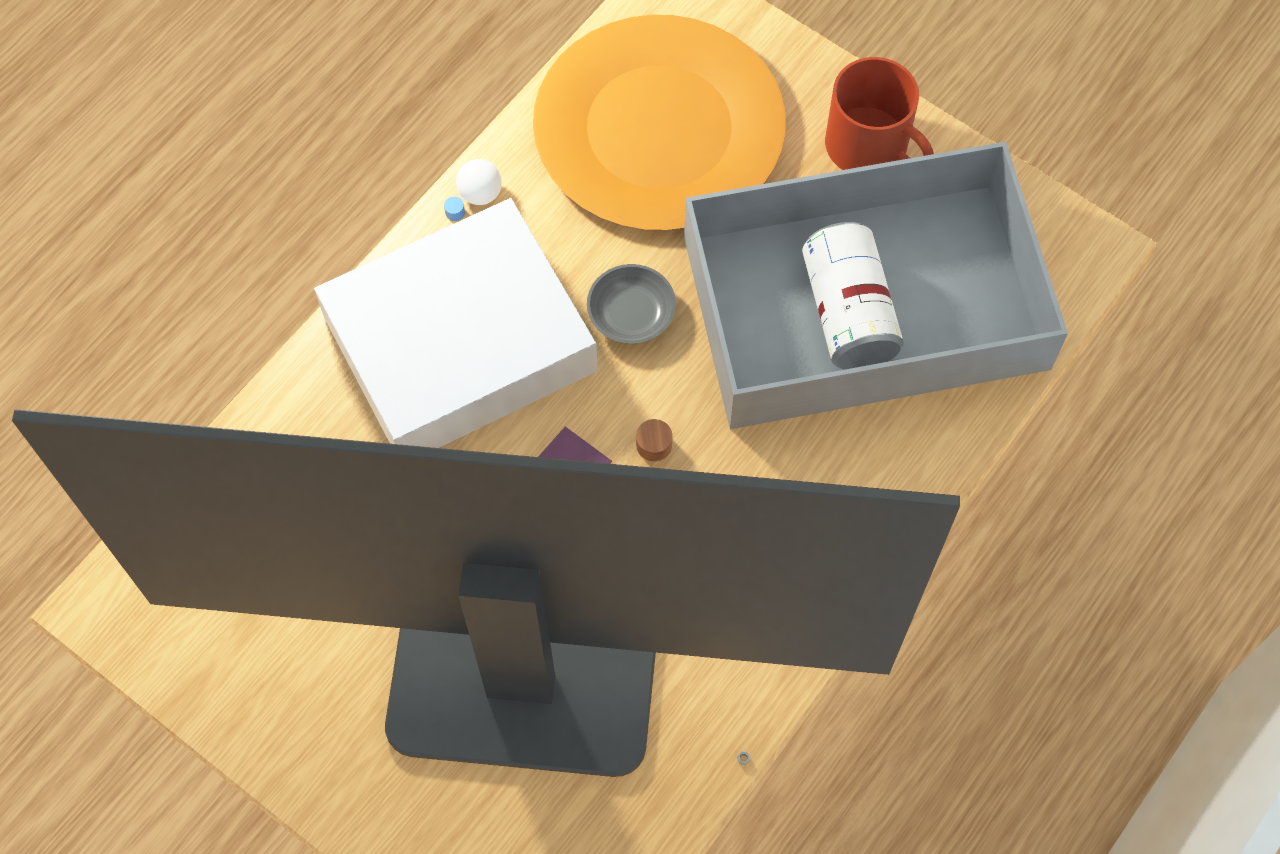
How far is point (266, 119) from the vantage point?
2819 mm

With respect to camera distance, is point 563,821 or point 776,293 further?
point 776,293

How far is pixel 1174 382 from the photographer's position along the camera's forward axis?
2644mm

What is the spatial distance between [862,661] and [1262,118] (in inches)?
65.10

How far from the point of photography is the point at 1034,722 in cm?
245.1

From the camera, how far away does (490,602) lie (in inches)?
53.50

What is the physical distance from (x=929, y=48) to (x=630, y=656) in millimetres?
1535

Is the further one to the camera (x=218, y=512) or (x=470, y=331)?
(x=470, y=331)

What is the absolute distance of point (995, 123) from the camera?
2.814 m

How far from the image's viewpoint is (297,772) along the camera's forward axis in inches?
62.38

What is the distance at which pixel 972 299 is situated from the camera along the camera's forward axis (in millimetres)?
1757

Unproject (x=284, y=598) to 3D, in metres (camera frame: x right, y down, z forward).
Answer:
(-0.279, 0.134, 1.488)

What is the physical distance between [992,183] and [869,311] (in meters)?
0.215

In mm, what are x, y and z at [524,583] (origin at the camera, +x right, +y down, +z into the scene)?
(-82, 112, 1356)

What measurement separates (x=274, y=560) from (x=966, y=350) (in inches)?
24.86

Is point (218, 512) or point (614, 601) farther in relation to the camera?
point (614, 601)

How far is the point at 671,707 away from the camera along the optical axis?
5.269 ft
